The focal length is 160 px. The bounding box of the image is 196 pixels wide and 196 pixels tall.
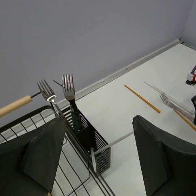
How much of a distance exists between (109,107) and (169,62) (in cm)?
38.7

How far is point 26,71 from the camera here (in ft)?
1.649

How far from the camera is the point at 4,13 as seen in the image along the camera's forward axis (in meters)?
0.382

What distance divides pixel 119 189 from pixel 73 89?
0.293 metres

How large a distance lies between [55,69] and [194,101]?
0.454 metres

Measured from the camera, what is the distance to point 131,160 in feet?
1.533

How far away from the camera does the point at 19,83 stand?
513 millimetres

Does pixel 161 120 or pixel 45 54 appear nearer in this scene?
pixel 45 54

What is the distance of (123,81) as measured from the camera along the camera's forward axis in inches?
27.21

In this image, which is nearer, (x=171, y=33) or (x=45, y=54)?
(x=45, y=54)

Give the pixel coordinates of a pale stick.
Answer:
(114, 143)

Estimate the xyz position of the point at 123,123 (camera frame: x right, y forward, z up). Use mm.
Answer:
(88, 554, -88)

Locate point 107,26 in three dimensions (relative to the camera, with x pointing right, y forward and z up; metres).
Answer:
(0.034, 0.566, 0.254)

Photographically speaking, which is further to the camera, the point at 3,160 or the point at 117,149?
the point at 117,149

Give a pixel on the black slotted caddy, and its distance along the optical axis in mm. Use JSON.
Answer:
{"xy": [103, 156], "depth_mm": 342}

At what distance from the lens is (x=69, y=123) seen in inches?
16.89

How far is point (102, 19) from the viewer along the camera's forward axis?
538 millimetres

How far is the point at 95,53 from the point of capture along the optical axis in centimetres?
61.4

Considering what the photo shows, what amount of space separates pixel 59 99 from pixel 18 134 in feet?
0.636
